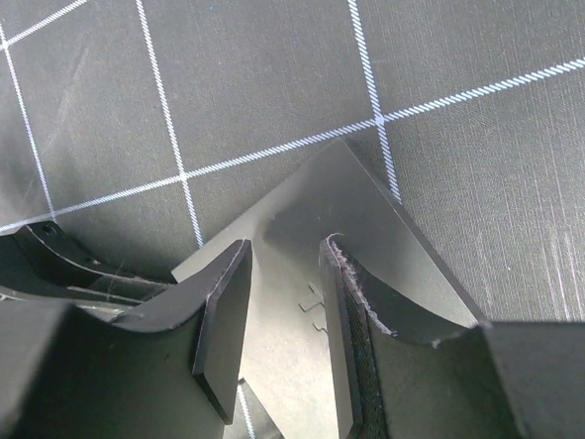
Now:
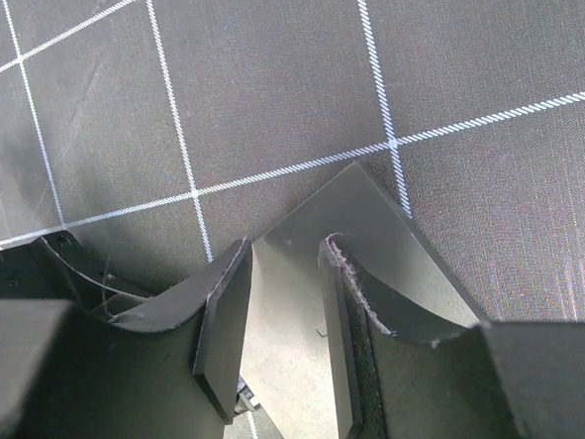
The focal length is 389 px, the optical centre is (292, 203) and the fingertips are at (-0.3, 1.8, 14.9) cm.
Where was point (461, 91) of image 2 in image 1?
[446, 66]
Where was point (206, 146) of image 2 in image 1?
[194, 128]
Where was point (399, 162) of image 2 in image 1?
[386, 138]
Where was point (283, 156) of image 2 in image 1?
[271, 136]
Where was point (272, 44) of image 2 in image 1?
[258, 23]
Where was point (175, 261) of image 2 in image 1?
[165, 244]
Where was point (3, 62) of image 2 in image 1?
out of view
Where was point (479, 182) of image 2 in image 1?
[465, 157]
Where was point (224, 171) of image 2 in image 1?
[212, 153]
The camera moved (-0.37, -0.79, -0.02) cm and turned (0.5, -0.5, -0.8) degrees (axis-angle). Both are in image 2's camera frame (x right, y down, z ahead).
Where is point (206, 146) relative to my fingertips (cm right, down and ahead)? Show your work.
Match in image 1: (194, 128)
Lens distortion: small
Corrected for the turn = (194, 128) rotated by (-0.5, 0.5, 0.8) degrees = (199, 130)
Disparity in y = 130 - 146 = -16 px
Pixels from centre = 130 - 203 = -73 px
Depth = (focal length × move down - pixels from centre × move ahead) / disparity = (389 × (-0.79) - (-73) × (-0.02)) / (-16) = (-307.31 - 1.46) / (-16) = -308.77 / (-16) = 19.3 cm
Right of the camera = (x - centre x) × depth / focal length = (206 - 292) × 19.3 / 389 = -4.3 cm
Down from the camera = (y - centre y) × depth / focal length = (146 - 203) × 19.3 / 389 = -2.8 cm
Offset = (right, down, depth) - fingertips = (-4.3, -2.8, 19.3) - (-0.3, 1.8, 14.9) = (-4.0, -4.6, 4.4) cm
Between the fingers? no
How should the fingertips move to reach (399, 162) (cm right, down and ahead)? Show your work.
Match in image 1: (386, 138)
Lens distortion: small
Corrected for the turn = (386, 138) rotated by (-0.5, 0.5, 0.8) degrees = (390, 143)
Disparity in y = 143 - 162 = -19 px
Pixels from centre = 143 - 203 = -60 px
Depth = (focal length × move down - pixels from centre × move ahead) / disparity = (389 × (-0.79) - (-60) × (-0.02)) / (-19) = (-307.31 - 1.2) / (-19) = -308.51 / (-19) = 16.2 cm
Right of the camera = (x - centre x) × depth / focal length = (399 - 292) × 16.2 / 389 = 4.5 cm
Down from the camera = (y - centre y) × depth / focal length = (162 - 203) × 16.2 / 389 = -1.7 cm
Offset = (right, down, depth) - fingertips = (4.5, -1.7, 16.2) - (-0.3, 1.8, 14.9) = (4.8, -3.5, 1.3) cm
Between the fingers? no
